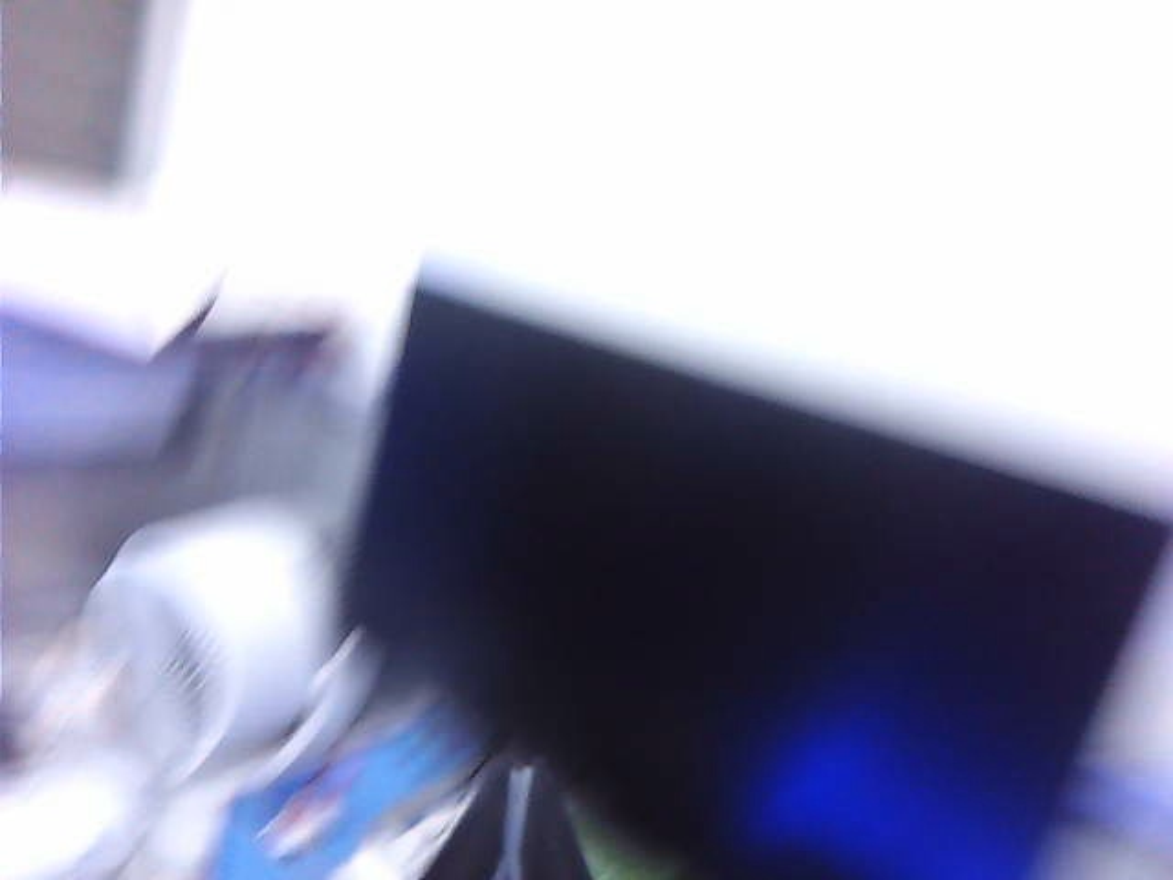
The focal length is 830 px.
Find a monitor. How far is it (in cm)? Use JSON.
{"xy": [735, 626], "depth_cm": 50.2}
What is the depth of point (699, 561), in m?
0.51
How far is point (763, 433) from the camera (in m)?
0.48
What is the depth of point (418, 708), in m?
0.76
